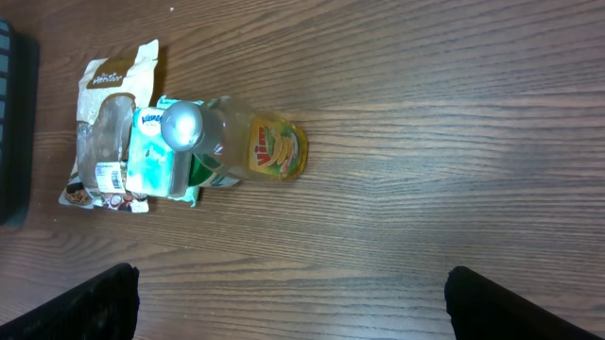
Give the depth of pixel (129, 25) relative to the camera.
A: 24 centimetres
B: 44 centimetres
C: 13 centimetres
B
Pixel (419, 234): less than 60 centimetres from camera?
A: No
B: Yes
B
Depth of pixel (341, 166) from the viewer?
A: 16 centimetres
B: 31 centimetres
B
